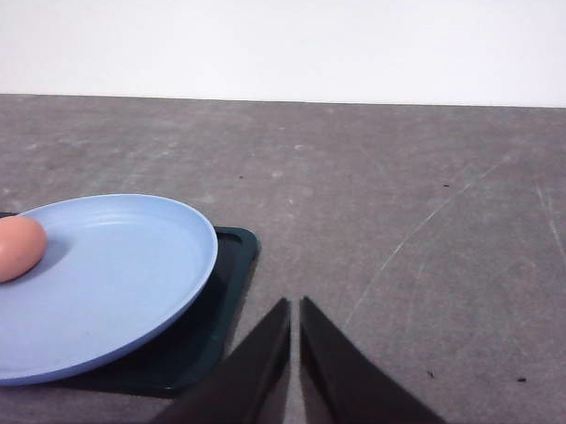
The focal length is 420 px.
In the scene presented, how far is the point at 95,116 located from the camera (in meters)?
0.664

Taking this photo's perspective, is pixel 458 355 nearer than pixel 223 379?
No

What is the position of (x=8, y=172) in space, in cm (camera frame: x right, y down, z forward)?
(-31.9, -4.7, 50.0)

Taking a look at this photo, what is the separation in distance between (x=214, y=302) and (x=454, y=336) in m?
0.165

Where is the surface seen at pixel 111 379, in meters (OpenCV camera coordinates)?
(-0.100, 0.098, 0.248)

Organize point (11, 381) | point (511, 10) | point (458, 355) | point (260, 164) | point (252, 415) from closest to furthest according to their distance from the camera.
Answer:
point (252, 415) → point (11, 381) → point (458, 355) → point (260, 164) → point (511, 10)

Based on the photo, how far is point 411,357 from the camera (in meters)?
0.262

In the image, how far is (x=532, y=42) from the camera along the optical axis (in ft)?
2.048

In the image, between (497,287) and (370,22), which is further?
(370,22)

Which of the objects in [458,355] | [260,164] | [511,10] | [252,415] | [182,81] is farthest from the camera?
[182,81]

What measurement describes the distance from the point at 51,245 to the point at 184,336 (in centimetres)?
15.8

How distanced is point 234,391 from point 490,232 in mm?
360

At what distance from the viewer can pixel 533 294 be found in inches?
12.12

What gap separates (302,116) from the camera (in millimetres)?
654

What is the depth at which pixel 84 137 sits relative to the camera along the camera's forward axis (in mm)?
587

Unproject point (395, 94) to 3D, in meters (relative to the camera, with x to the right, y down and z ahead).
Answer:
(0.186, -0.195, 0.691)

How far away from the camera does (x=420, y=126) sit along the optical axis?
611 mm

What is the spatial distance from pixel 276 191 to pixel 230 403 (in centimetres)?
38.3

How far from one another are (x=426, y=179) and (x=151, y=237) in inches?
11.71

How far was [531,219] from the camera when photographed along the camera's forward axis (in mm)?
393

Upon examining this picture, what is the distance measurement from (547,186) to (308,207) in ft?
0.858

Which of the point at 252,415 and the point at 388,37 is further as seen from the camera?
the point at 388,37

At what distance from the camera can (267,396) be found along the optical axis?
7.4 cm
